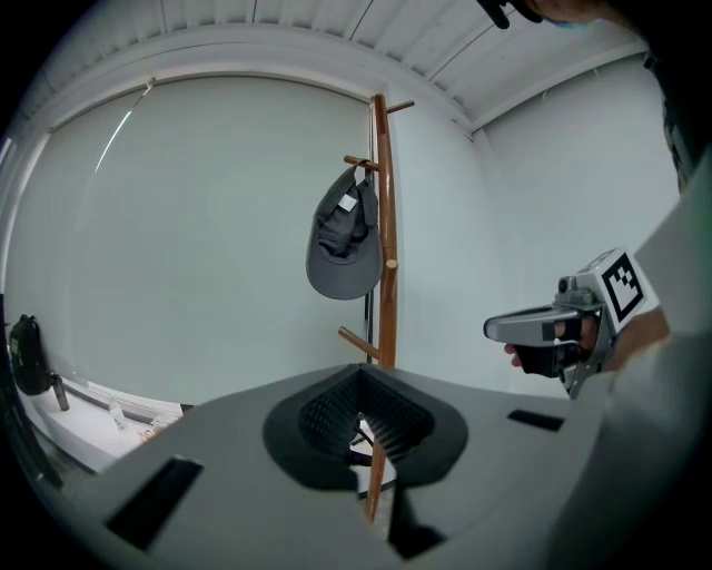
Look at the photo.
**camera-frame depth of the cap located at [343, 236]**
Close to 33.0 cm.

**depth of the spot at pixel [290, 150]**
68.9 cm or so.

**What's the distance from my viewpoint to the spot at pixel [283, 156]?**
About 67.4 cm from the camera.

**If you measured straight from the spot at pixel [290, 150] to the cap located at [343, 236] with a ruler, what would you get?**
Around 75.8 cm, point to point.

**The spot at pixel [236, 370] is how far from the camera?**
About 58.2 cm from the camera.

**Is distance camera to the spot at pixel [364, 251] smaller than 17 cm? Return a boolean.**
False

